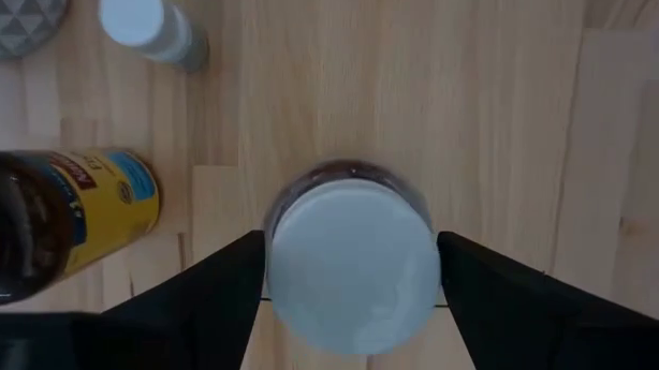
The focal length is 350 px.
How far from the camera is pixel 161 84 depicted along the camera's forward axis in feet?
0.807

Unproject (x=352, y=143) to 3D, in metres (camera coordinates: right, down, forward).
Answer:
(0.014, -0.025, 0.209)

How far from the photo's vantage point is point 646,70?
0.250 meters

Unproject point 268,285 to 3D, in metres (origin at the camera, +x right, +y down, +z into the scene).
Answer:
(-0.017, 0.028, 0.097)

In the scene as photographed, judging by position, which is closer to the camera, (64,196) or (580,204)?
(64,196)

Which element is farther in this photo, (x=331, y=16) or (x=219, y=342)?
(x=331, y=16)

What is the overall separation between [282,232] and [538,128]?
185mm

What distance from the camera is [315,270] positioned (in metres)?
0.095

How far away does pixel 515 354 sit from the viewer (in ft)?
0.233

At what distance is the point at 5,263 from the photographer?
0.140 m

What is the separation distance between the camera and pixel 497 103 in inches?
8.15

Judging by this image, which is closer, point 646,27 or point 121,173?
point 121,173

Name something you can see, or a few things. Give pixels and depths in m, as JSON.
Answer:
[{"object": "small white bottle", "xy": [152, 25], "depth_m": 0.177}]

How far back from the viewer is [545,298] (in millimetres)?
65

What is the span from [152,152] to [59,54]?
9.4 centimetres

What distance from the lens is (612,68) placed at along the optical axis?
249 mm

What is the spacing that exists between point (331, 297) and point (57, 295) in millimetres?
275
